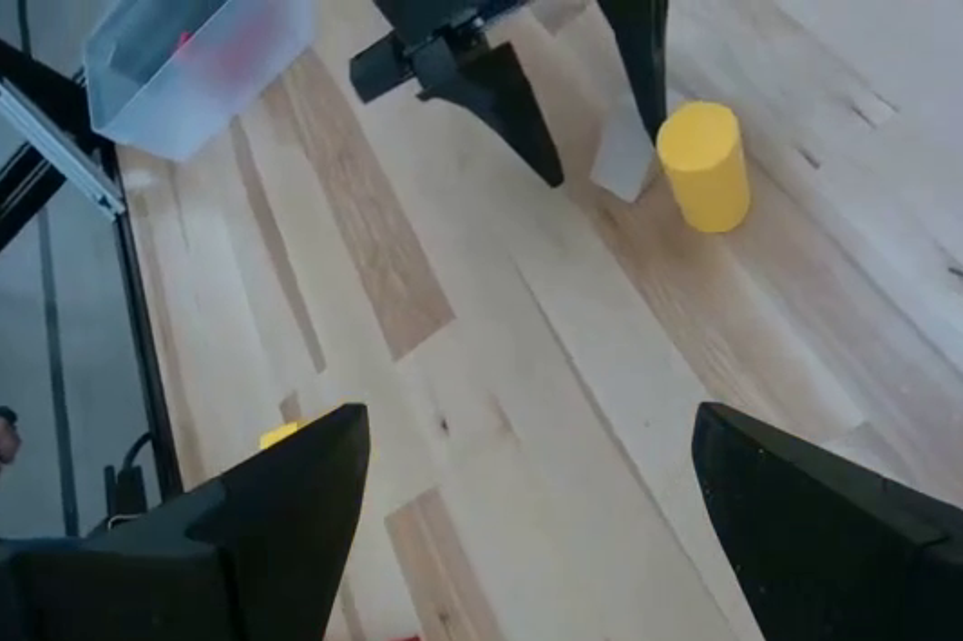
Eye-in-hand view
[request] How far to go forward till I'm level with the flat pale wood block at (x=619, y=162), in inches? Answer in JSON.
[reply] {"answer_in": 8.4}
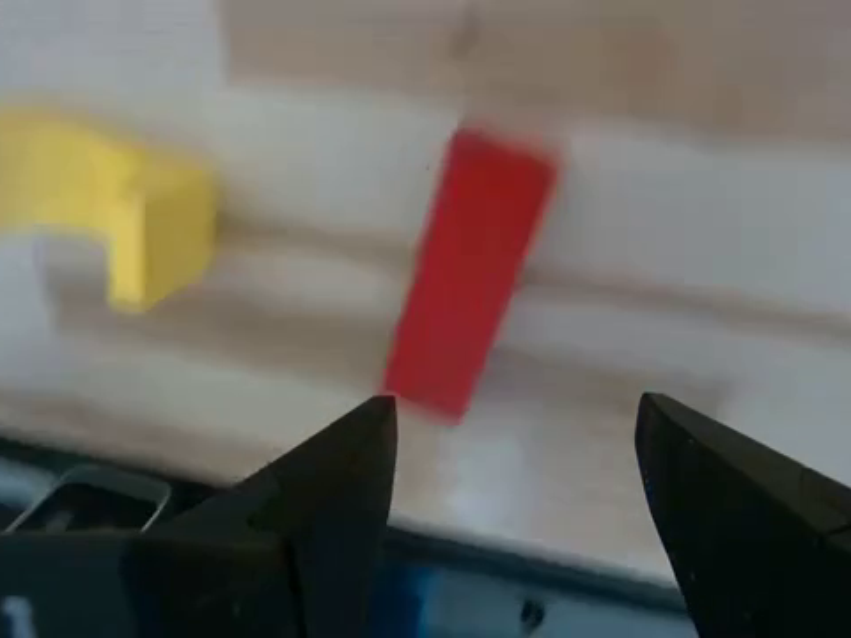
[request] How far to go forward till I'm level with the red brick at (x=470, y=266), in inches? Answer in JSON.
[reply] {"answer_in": 1.5}
